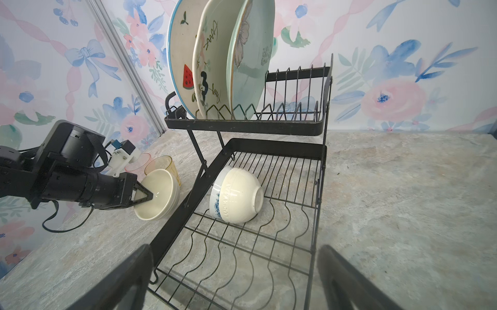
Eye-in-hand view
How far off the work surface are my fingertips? 264 mm
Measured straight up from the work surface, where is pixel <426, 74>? 135 mm
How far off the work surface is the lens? 359 mm
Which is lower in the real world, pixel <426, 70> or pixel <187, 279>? pixel <187, 279>
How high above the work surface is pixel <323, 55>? 216 mm
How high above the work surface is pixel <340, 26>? 275 mm
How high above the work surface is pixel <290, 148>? 50 mm
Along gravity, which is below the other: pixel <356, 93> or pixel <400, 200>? pixel <400, 200>
